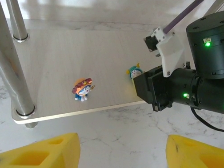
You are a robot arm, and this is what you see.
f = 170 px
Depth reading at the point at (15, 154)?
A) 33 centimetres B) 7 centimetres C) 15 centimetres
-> B)
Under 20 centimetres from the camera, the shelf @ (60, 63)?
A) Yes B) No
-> B)
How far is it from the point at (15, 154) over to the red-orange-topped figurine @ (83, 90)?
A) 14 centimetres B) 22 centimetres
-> B)
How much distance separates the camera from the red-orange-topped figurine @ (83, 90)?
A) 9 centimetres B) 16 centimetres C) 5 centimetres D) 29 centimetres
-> D)
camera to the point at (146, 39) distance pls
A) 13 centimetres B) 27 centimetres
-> B)
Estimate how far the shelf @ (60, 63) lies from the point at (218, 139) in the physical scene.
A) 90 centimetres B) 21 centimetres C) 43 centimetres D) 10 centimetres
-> C)
